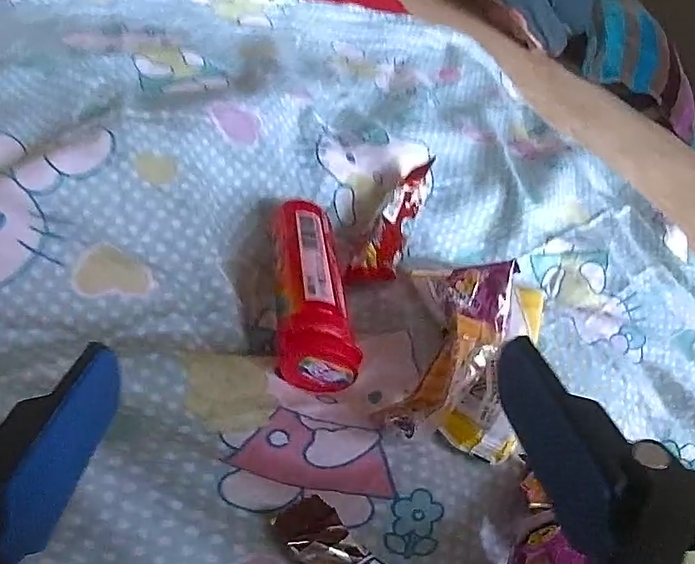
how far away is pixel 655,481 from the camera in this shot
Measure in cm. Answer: It's about 6.6 cm away.
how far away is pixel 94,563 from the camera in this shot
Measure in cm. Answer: It's about 11.5 cm away.
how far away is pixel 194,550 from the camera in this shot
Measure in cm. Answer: It's about 12.9 cm away.
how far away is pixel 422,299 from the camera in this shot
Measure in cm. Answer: It's about 25.6 cm away.
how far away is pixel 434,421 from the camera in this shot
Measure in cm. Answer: It's about 20.2 cm away.
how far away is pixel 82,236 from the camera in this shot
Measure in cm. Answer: It's about 18.6 cm away.
